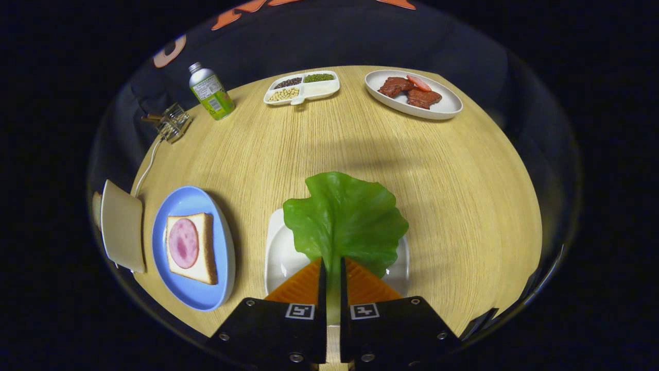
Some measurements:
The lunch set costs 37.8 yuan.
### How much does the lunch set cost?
The lunch set costs 37.8 yuan.

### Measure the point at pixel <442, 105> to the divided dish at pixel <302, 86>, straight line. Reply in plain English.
The Euclidean distance from the point at pixel <442, 105> to the divided dish at pixel <302, 86> measures 28.8 centimeters.

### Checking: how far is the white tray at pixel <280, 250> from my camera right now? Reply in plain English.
By my estimate, the white tray at pixel <280, 250> is 16.0 centimeters from the camera.

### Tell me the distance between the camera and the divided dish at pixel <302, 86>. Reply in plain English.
The camera is separated from the divided dish at pixel <302, 86> by 28.3 centimeters.

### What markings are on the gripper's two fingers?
Each finger has a square black-and-white marker on it.

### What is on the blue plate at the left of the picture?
Bread with a pink meat slice

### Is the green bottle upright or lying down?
Upright

